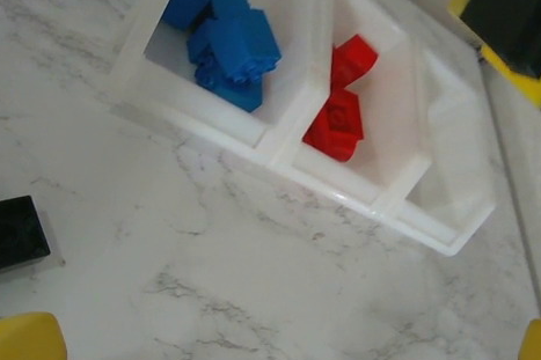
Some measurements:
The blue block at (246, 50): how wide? That'd be about 1.7 inches.
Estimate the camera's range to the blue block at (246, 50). It's 11.8 inches away.
